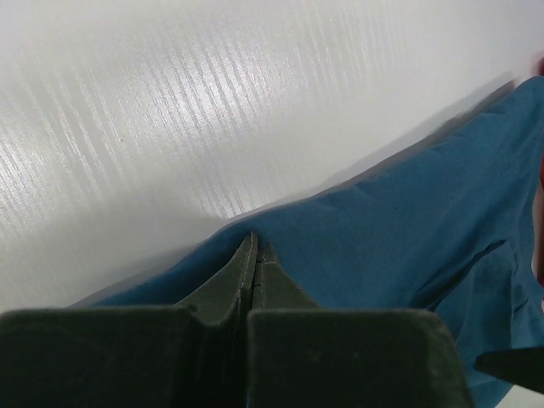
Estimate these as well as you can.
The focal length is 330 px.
Operator: Does point (173,269) appear deeper in the image than point (429,253)? Format: JSON
Robot: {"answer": false}
Operator: Depth-wise, point (476,106) or point (295,143): which comes first? Format: JSON
Robot: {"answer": "point (295,143)"}
Operator: Let me know the depth of point (150,133). Report lengths in mm. Format: JSON
Robot: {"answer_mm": 118}
Operator: Tell me the distance from the camera to point (158,202). Report lengths in mm. Format: JSON
Robot: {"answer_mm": 124}
